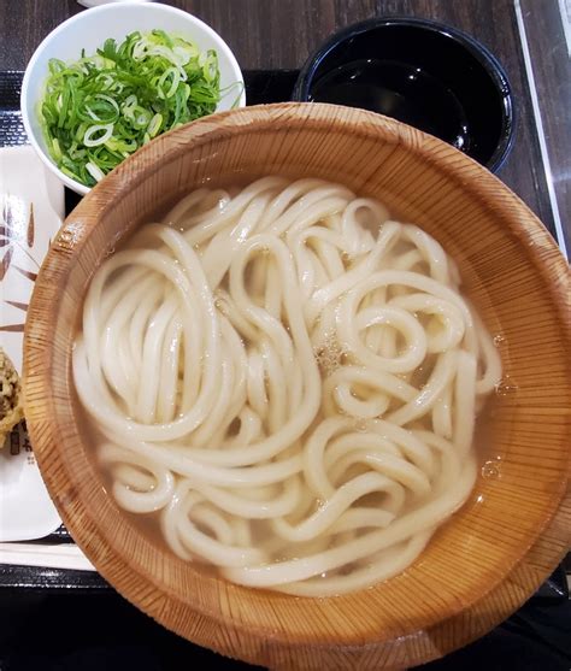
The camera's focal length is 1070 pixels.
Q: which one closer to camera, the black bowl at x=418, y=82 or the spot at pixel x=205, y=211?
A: The spot at pixel x=205, y=211.
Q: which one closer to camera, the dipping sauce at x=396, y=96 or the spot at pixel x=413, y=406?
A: The spot at pixel x=413, y=406.
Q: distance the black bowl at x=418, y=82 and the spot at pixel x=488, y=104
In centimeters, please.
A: 4.1 centimeters.
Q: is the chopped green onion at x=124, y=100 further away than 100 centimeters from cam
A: No.
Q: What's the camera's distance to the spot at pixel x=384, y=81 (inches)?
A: 20.6 inches.
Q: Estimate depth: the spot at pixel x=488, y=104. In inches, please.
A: 19.6 inches.
